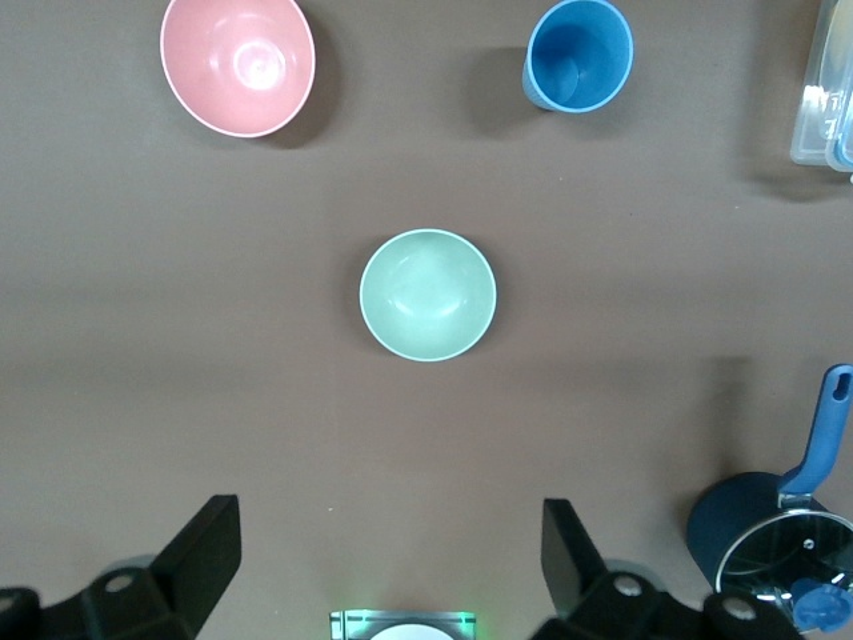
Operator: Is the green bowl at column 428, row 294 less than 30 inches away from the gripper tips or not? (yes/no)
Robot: Yes
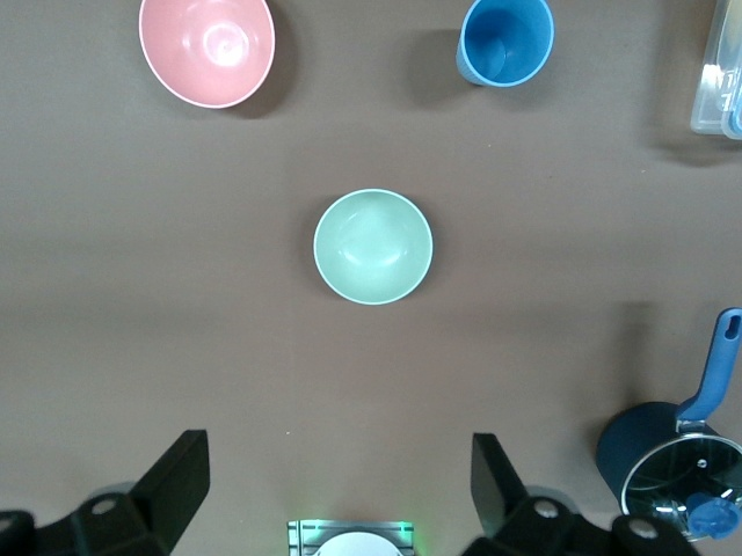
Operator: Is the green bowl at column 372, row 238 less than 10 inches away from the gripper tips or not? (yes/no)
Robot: No
